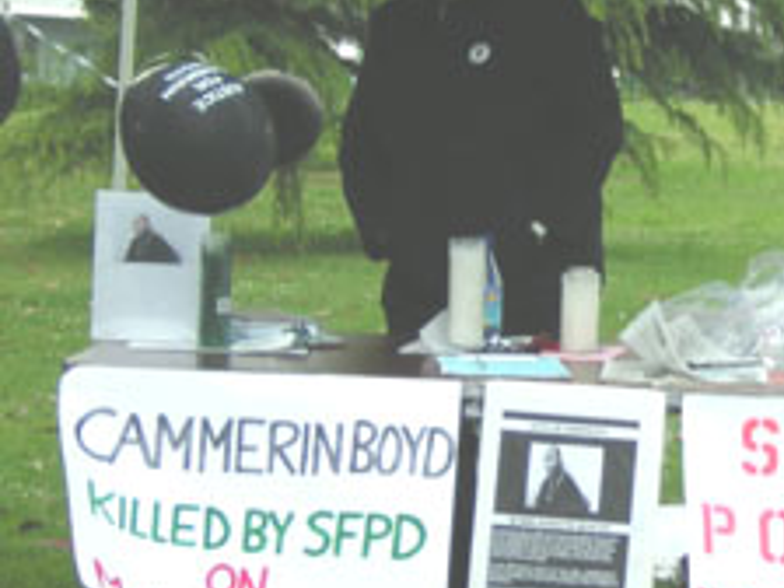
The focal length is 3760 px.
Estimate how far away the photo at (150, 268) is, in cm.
705.0
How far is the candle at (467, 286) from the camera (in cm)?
715.0
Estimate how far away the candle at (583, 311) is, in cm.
722.0
